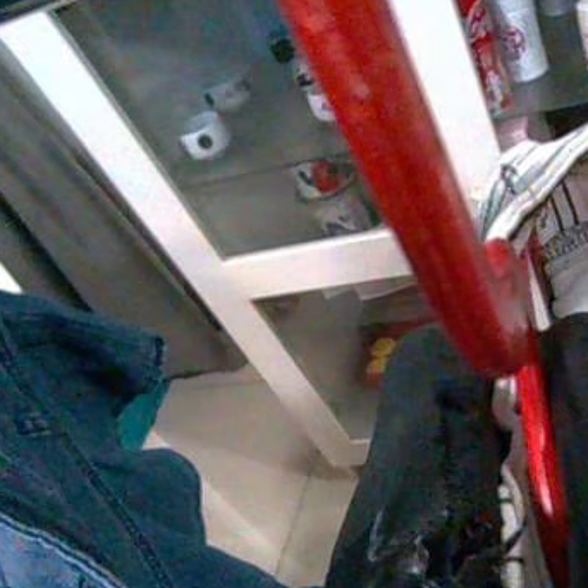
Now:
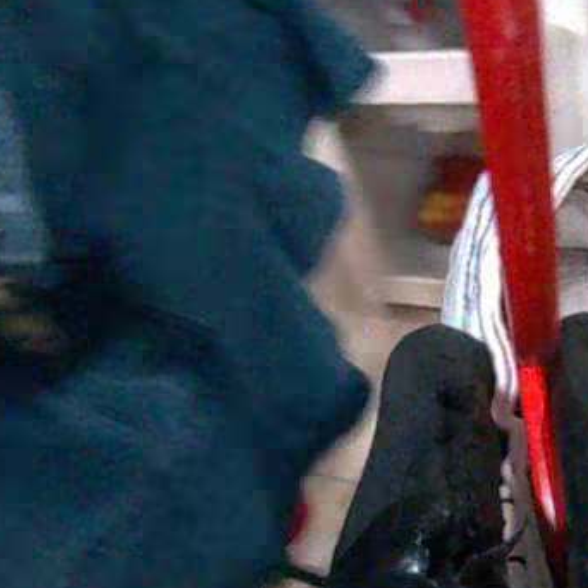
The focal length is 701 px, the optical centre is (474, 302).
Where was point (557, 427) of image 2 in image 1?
on the gripper
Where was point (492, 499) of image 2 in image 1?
on the gripper
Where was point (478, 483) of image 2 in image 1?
on the gripper
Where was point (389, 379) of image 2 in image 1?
on the gripper
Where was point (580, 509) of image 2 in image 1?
on the gripper
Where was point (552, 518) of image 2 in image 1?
on the gripper
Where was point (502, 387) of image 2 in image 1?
moved
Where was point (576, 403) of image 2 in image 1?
on the gripper
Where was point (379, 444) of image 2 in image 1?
on the gripper
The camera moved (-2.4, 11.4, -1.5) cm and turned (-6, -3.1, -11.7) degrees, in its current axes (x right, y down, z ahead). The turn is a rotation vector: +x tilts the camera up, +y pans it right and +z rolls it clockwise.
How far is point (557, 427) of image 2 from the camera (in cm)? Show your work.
Match in image 1: it moves with the camera, so can't triangulate
Estimated depth ≈ 7.5 cm
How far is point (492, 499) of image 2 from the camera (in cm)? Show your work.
Match in image 1: it moves with the camera, so can't triangulate
Estimated depth ≈ 6.8 cm
